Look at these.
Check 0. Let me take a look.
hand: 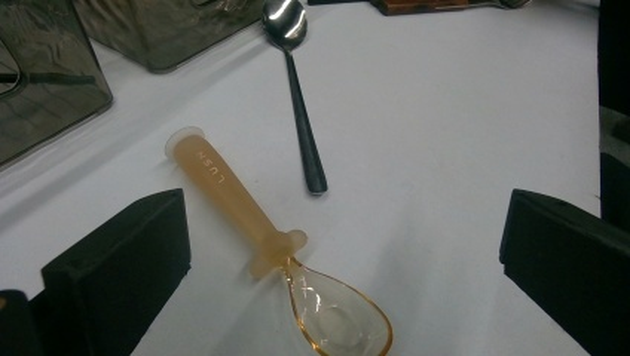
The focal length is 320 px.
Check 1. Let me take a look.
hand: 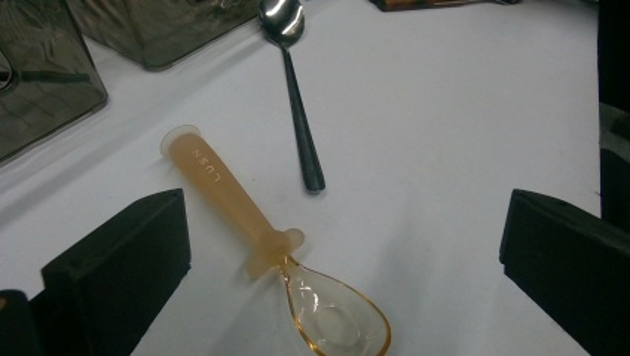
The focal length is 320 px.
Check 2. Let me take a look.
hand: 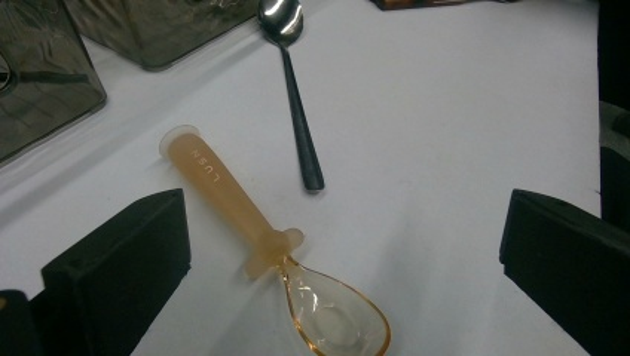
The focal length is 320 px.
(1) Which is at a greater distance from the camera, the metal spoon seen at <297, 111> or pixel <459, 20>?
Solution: Pixel <459, 20>.
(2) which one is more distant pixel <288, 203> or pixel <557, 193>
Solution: Pixel <557, 193>.
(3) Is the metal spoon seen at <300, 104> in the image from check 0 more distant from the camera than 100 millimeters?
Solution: Yes.
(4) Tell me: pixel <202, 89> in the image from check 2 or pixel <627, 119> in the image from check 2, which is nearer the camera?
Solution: Pixel <202, 89> in the image from check 2.
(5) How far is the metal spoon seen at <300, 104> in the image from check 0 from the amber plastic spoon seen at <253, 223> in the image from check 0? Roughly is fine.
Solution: 95 millimeters.
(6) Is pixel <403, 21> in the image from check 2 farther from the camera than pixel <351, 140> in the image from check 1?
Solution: Yes.
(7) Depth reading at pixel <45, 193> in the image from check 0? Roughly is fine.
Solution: 146 millimeters.
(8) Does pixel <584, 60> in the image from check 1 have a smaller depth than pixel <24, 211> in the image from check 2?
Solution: No.
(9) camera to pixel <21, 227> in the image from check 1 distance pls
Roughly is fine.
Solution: 134 millimeters.
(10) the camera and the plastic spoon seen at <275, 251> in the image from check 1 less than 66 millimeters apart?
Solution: No.
